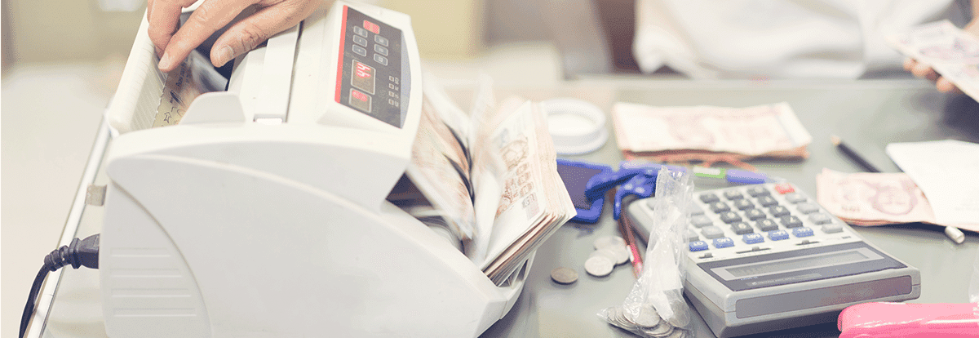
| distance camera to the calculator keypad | 44.8 cm |
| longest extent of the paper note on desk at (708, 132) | 16.4 cm |
